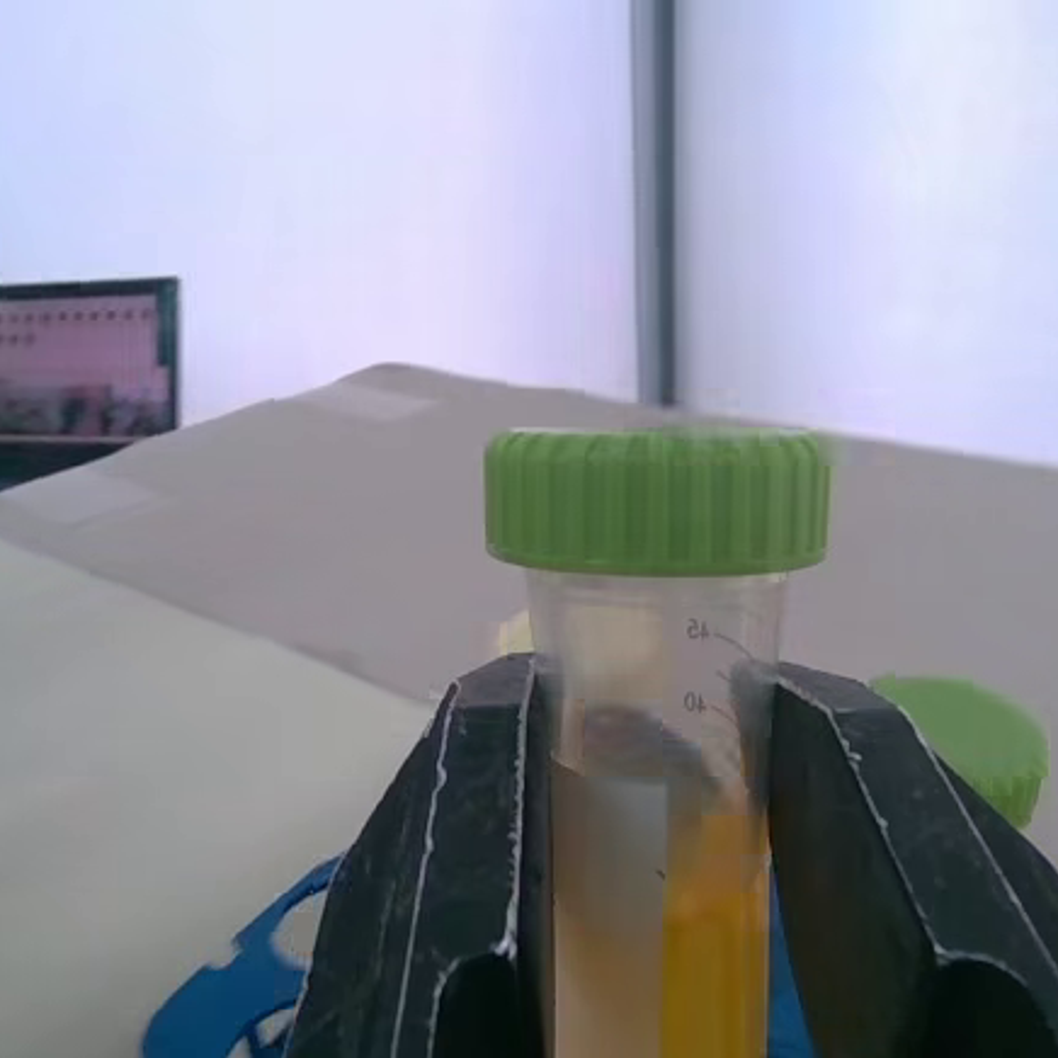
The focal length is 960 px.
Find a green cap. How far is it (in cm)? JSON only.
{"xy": [678, 503], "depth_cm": 8.0}
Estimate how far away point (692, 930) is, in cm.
9.1
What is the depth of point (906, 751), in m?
0.076
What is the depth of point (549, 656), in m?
0.091
